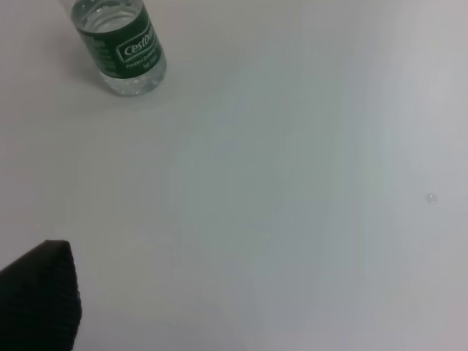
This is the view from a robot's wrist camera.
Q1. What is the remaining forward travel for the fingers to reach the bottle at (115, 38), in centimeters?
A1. 32.4 cm

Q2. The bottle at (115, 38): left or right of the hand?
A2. Left

